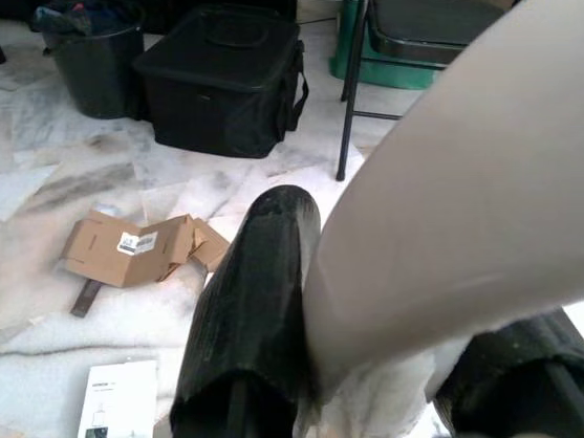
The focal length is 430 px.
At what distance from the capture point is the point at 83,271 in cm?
85.9

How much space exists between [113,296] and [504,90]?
0.92 meters

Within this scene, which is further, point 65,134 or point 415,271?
point 65,134

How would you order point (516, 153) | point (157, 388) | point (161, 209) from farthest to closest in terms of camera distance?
point (161, 209) → point (157, 388) → point (516, 153)

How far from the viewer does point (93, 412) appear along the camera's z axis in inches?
27.18

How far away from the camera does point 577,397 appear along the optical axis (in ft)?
0.24

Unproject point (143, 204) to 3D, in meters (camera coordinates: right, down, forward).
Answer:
(-0.361, -0.035, 1.038)

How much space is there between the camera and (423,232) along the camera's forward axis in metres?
0.07

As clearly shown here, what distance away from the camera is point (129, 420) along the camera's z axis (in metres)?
0.69

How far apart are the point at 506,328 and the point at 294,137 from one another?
3.925 feet

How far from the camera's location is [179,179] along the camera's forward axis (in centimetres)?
110.4

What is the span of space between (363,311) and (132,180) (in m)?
1.10

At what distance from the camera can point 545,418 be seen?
0.247 feet

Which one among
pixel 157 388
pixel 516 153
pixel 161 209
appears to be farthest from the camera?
pixel 161 209

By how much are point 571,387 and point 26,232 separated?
109.7cm

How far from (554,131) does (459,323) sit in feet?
0.11

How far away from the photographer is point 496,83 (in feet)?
0.21

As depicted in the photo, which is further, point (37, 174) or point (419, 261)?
point (37, 174)

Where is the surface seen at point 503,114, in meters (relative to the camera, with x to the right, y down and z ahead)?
(0.031, -0.015, 0.060)

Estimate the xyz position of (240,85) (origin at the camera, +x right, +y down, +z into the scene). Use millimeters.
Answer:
(-121, -316, 994)

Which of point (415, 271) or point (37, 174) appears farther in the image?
point (37, 174)

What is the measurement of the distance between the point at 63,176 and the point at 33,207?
116 mm

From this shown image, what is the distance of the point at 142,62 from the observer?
103.2 centimetres
